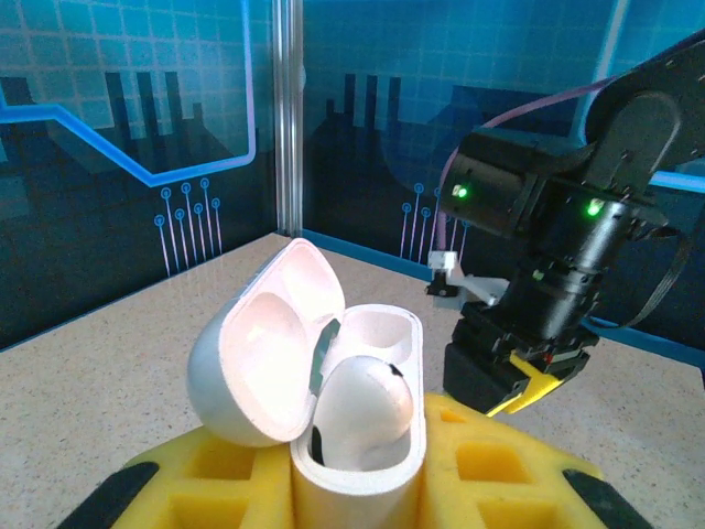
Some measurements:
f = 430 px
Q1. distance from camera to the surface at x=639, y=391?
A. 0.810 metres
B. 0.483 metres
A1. B. 0.483 metres

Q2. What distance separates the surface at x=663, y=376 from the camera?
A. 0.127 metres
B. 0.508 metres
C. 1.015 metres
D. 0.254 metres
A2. B. 0.508 metres

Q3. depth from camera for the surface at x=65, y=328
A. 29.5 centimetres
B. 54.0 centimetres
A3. B. 54.0 centimetres

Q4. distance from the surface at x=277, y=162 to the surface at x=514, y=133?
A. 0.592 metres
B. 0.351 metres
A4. A. 0.592 metres

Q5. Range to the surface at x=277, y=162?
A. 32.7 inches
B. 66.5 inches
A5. A. 32.7 inches

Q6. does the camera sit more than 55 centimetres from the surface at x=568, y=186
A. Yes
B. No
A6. B. No

